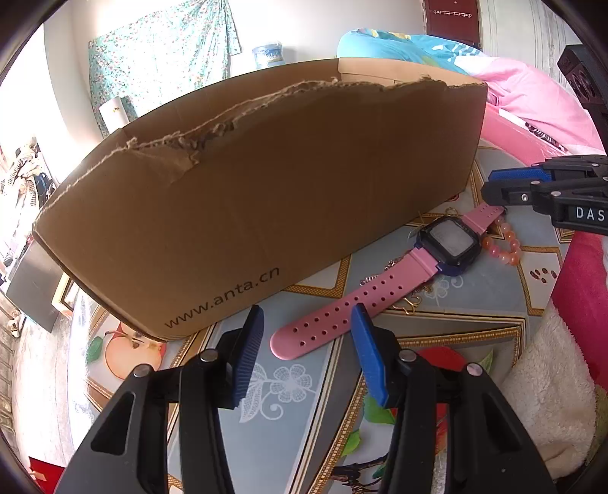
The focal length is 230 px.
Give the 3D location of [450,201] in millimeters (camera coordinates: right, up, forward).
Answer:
(126, 47, 169)

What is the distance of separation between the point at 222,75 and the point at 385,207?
1907 mm

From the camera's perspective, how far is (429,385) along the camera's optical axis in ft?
0.192

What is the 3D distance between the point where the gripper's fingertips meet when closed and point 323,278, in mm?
26

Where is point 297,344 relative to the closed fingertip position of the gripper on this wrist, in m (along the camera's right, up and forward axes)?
(-0.003, -0.010, -0.017)

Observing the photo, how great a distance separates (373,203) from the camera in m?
0.123

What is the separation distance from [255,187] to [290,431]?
107 mm

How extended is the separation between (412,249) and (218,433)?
139mm

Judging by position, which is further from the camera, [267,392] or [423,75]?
[423,75]

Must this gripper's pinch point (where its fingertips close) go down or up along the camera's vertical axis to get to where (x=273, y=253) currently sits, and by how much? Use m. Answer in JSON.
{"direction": "up", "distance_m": 0.036}

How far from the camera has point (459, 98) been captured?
9.4cm

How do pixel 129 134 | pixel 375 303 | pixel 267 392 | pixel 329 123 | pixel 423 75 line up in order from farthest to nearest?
pixel 129 134, pixel 423 75, pixel 375 303, pixel 267 392, pixel 329 123

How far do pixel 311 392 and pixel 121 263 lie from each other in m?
0.101

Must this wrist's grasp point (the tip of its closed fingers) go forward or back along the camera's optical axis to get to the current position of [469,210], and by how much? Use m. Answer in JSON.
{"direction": "forward", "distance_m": 0.029}

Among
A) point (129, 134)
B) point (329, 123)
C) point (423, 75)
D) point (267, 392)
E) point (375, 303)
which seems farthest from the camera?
point (129, 134)

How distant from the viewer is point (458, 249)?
124 millimetres

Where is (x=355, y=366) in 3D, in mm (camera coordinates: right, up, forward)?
(25, -54, 103)

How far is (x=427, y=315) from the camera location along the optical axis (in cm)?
11.4

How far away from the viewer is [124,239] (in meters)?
0.066

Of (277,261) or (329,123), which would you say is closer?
(329,123)

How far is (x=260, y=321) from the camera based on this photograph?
0.361 feet

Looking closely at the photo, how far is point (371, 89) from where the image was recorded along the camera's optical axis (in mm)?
72

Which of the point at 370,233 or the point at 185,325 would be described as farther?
the point at 370,233

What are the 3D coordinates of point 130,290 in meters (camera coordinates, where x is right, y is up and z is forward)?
(-0.076, -0.015, 0.082)

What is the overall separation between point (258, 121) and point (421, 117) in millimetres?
86

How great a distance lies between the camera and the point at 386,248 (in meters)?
0.147

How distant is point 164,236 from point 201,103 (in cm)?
20.6
